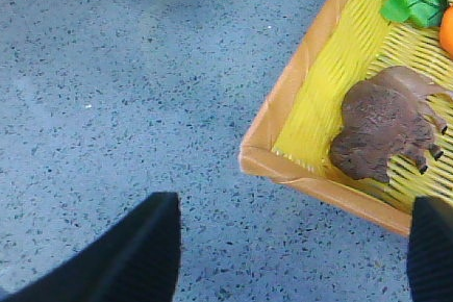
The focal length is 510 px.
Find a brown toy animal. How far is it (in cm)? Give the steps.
Position in the image: (386, 107)
Endpoints: (341, 106), (441, 149)
Size in pixels = sqrt((441 - 341)**2 + (149 - 106)**2) = 109 px
Physical size ~ 5.8 cm
Distance from the camera = focal length * physical size / size in pixels = 510 * 5.8 / 109 = 27.1 cm
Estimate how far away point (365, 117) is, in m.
0.280
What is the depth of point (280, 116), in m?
0.243
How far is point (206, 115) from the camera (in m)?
0.329
